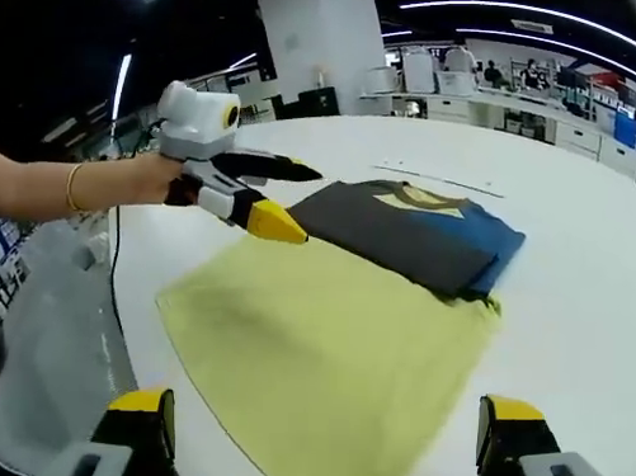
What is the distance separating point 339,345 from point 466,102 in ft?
7.637

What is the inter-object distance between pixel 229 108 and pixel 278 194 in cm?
31.2

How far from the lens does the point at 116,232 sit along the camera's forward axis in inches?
24.83

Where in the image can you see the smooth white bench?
(587, 326)

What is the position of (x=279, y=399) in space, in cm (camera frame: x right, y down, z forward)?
(-3.2, 12.9, 18.6)

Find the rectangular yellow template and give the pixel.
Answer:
[328,366]

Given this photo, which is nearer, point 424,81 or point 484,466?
point 484,466

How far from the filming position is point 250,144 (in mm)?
1135

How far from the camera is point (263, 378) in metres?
0.205

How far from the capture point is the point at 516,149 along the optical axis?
0.602m

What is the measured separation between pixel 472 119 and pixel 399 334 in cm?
243.8

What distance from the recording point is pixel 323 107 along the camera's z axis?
101.29 inches

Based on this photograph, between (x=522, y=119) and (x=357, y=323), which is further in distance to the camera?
(x=522, y=119)

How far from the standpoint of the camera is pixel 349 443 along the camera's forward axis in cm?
14.6

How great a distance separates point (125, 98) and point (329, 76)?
4.666 meters

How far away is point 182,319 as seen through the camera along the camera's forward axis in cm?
28.8

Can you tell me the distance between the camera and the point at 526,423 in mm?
56

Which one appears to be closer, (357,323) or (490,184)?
(357,323)

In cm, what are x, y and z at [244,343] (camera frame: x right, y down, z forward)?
(-7.3, 10.2, 24.2)
